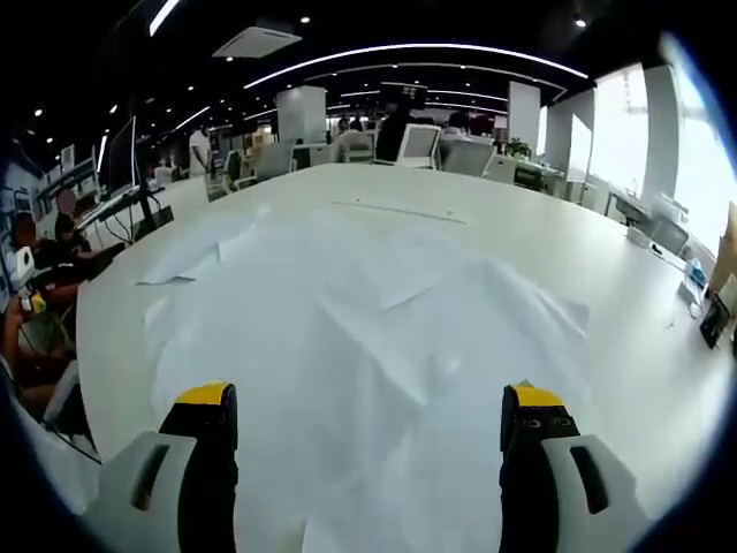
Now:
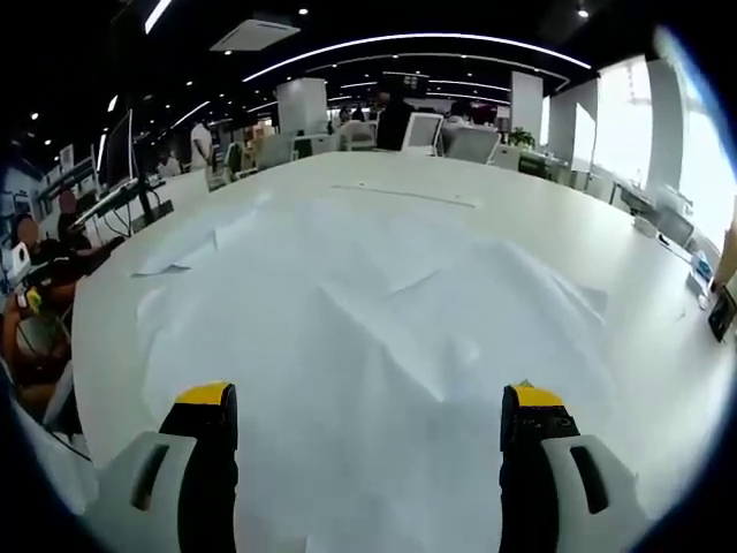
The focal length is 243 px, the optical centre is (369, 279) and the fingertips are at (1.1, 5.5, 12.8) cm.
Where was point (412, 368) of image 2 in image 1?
[402, 379]
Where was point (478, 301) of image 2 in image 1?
[464, 317]
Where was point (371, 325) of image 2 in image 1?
[364, 338]
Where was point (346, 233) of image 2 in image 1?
[343, 250]
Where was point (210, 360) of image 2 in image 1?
[217, 367]
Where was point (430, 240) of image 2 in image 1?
[422, 257]
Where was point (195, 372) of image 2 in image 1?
[198, 376]
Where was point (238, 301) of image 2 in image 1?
[243, 313]
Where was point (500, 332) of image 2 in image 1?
[483, 347]
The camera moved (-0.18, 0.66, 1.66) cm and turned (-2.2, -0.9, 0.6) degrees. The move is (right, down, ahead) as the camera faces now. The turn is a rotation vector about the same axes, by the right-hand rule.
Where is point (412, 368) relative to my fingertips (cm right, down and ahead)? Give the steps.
Match in image 1: (402, 379)
Lens distortion: small
With the camera's turn undone = (402, 379) rotated by (2.2, 0.9, -0.6) degrees = (406, 368)
Shift in x = 406 − 412 = -6 px, too small to triangulate
Depth ≈ 14.0 cm
Right of the camera ≈ 2.6 cm
Down from the camera ≈ 5.4 cm
Offset = (right, down, depth) − fingertips = (2.6, 5.4, 14.0) − (1.1, 5.5, 12.8) = (1.5, -0.1, 1.2) cm
Is that point where the fingertips would close? maybe
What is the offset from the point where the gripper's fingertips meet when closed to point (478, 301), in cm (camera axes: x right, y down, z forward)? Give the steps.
Match in image 1: (464, 317)
Lens distortion: too large to triangulate
Depth ≈ 18.5 cm
Right of the camera ≈ 9.0 cm
Down from the camera ≈ 1.8 cm
Offset = (right, down, depth) − fingertips = (9.0, 1.8, 18.5) − (1.1, 5.5, 12.8) = (7.9, -3.7, 5.7) cm
Is that point where the fingertips would close? no
